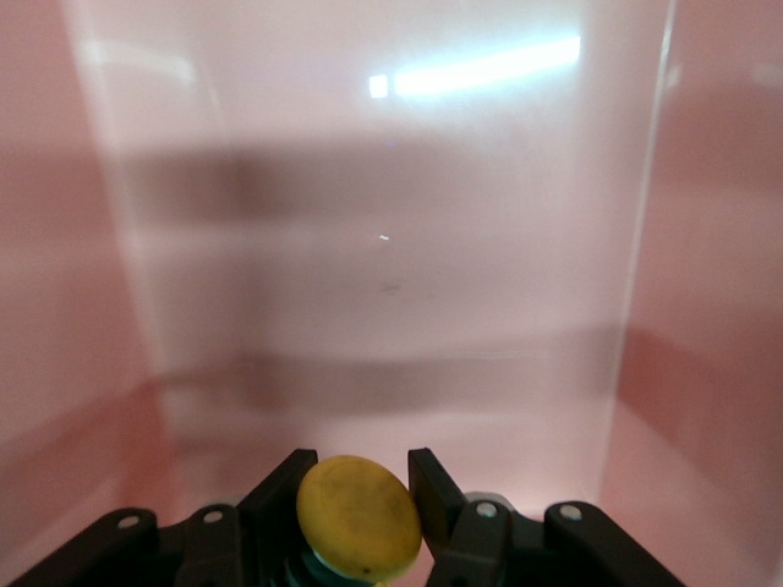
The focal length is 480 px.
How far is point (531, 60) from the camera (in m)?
0.177
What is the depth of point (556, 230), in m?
0.200
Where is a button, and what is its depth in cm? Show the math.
Position in the image: (357, 515)
Endpoints: (309, 547), (407, 491)
Apparent size = sqrt((407 - 309)^2 + (547 - 491)^2) = 113 px
True size ≈ 3.1 cm
Distance from the camera = focal length * true size / apparent size = 480 * 3.1 / 113 = 13.2 cm
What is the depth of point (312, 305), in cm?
21.3
